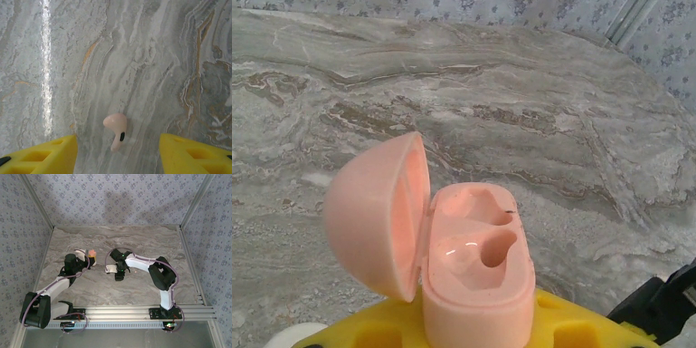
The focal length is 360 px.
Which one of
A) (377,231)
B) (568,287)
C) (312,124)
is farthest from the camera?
(312,124)

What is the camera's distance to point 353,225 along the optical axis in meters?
0.058

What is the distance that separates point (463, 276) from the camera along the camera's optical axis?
0.214 feet

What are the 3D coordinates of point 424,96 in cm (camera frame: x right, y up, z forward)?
(-4.5, 8.7, 40.2)

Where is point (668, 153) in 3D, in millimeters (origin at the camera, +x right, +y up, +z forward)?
(302, 30, 516)

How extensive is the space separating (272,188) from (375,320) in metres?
0.230

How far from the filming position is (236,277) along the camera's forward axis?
216 mm

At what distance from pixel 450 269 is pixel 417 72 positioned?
391 millimetres

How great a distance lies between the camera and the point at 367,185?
61mm

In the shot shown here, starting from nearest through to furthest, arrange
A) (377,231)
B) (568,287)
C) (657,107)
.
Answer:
(377,231) < (568,287) < (657,107)

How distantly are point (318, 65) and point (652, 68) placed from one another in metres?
0.718

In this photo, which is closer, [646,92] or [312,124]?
[312,124]

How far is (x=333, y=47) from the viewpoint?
40.2 centimetres

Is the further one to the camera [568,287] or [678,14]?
[678,14]

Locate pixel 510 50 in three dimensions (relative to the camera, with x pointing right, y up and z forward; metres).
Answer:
(0.072, 0.194, 0.556)

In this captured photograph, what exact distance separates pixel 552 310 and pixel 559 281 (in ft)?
0.792

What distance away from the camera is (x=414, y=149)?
0.272 ft

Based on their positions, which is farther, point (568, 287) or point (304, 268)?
point (568, 287)

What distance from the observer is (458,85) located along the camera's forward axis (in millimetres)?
440

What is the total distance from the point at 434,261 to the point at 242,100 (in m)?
0.317

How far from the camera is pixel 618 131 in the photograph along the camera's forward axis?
0.506 metres

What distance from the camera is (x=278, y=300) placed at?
0.216 metres

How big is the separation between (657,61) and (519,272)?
86.7cm
